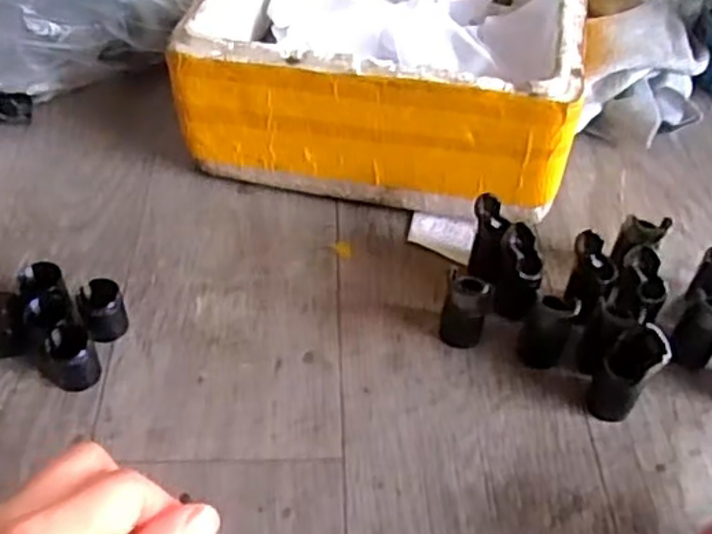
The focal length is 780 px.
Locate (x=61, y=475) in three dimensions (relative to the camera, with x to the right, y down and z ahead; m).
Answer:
(-0.102, 0.072, 0.271)

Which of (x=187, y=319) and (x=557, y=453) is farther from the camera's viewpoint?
(x=187, y=319)

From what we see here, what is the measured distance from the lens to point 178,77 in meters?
0.441

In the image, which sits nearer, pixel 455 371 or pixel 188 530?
pixel 188 530

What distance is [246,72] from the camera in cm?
42.7

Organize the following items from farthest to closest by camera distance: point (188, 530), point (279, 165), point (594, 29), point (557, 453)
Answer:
point (594, 29), point (279, 165), point (557, 453), point (188, 530)

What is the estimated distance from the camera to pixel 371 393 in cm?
40.3

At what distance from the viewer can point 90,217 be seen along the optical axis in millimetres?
475

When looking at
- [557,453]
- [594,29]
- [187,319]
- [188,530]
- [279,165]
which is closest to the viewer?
[188,530]

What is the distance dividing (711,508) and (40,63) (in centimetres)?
48.5

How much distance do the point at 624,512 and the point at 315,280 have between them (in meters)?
0.198

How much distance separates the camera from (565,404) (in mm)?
401

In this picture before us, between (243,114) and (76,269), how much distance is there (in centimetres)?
13.2

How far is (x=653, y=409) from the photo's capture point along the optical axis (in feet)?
1.316

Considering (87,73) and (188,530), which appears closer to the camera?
(188,530)

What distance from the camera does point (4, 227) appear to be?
0.467 meters

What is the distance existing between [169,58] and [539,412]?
0.280 metres

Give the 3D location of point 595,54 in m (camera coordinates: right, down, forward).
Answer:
(0.160, -0.142, 0.514)

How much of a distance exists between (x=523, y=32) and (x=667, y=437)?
252 mm

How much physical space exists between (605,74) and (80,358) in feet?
1.219

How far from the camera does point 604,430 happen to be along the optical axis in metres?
0.393

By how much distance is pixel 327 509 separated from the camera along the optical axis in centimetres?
36.2

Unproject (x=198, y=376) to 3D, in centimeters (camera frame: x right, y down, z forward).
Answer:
(-8.2, 5.7, 40.5)
